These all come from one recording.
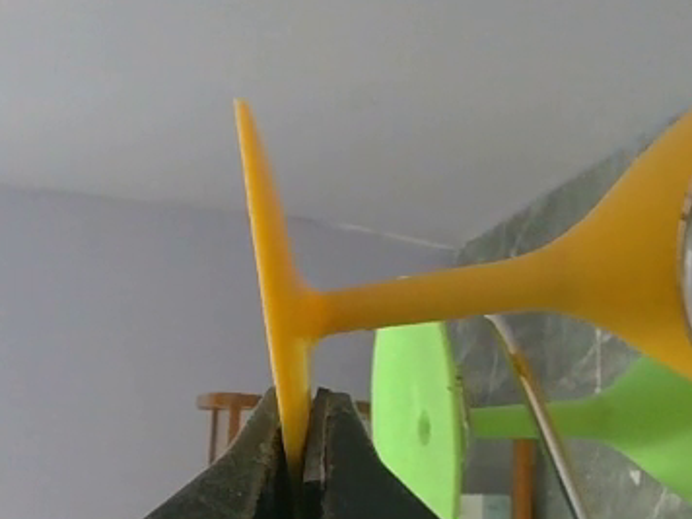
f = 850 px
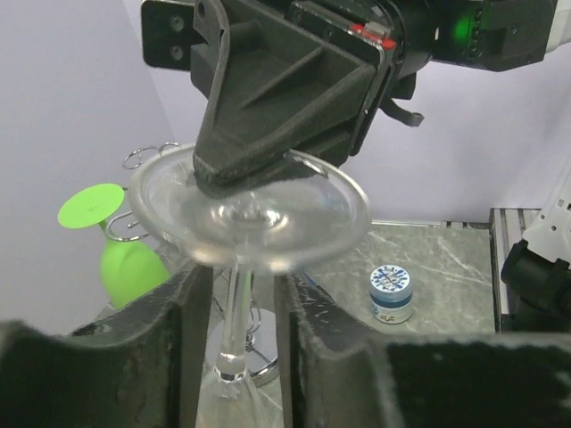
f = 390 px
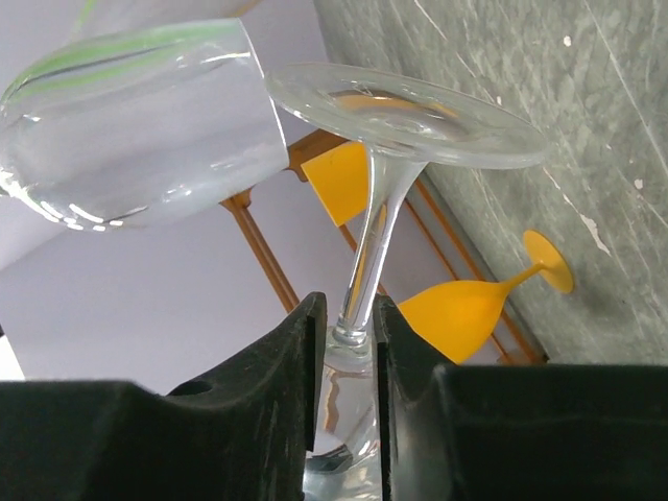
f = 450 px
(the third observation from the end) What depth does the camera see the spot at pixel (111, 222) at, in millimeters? 915
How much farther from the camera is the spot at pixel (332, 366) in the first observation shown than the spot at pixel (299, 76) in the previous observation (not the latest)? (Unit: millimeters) 813
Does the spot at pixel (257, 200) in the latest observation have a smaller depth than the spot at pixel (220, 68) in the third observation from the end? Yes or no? No
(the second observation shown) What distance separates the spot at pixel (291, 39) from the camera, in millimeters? 163
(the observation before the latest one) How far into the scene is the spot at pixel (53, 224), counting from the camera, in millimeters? 664
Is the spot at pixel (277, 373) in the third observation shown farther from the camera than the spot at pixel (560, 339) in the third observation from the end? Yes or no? No
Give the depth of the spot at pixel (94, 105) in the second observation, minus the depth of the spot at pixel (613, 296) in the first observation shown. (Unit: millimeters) 596
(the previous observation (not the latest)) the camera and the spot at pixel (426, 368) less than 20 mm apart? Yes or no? No
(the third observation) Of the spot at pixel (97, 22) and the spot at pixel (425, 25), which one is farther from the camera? spot at pixel (97, 22)
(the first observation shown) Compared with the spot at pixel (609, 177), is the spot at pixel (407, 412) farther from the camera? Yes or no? No
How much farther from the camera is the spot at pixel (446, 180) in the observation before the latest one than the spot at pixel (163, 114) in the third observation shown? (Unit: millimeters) 632
